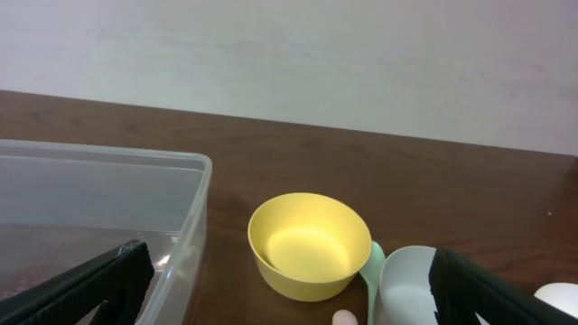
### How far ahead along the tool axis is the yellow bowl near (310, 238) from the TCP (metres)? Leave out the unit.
0.196

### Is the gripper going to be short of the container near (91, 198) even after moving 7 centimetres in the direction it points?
Yes

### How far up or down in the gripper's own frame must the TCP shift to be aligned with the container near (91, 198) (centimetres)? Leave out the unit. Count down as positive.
8.2

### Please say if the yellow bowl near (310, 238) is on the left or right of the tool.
right

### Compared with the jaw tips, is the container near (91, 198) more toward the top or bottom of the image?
Top

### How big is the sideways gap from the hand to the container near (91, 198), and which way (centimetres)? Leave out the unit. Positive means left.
19.5

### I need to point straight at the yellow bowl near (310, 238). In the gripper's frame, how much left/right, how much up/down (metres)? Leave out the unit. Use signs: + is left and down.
[-0.026, 0.148]

